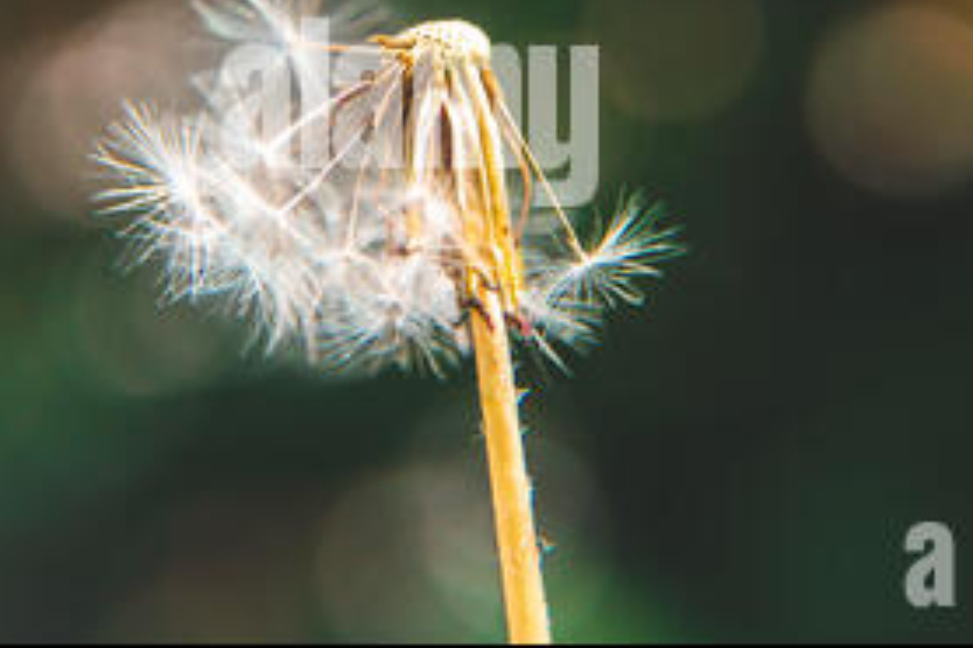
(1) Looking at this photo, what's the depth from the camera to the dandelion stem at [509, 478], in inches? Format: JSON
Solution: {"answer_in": 4.4}
